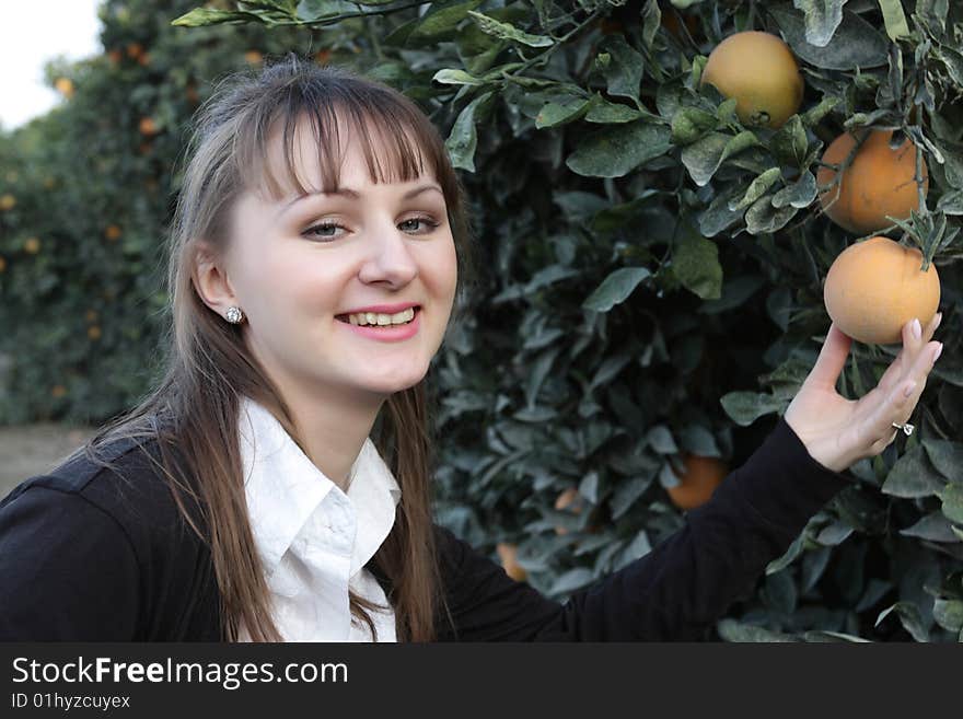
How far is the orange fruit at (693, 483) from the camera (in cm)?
235.9
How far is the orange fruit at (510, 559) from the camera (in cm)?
256.4
